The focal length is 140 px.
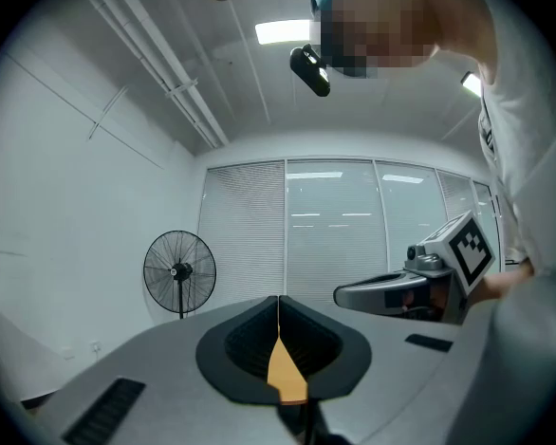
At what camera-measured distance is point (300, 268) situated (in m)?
1.458

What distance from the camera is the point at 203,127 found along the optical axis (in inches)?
60.70

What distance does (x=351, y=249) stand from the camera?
1.429 meters

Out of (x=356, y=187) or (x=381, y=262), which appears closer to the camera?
(x=381, y=262)

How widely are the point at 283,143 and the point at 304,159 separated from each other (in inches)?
14.95

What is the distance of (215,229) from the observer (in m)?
1.675

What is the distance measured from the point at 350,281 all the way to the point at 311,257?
0.497 meters

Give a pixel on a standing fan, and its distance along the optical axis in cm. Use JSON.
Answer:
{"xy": [179, 269], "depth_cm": 120.6}

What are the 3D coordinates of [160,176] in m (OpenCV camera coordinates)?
(-1.370, -0.563, 1.384)

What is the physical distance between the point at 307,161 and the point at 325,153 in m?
0.268

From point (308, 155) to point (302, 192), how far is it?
0.518 meters

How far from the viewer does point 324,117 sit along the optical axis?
181.3 centimetres

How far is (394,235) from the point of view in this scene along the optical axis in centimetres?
139.1

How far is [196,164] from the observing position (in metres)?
1.920

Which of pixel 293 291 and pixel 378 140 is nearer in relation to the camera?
pixel 293 291

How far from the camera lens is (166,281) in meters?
1.150

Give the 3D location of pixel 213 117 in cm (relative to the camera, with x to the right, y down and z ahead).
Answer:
(-77.9, -128.1, 144.6)

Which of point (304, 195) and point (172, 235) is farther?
point (304, 195)
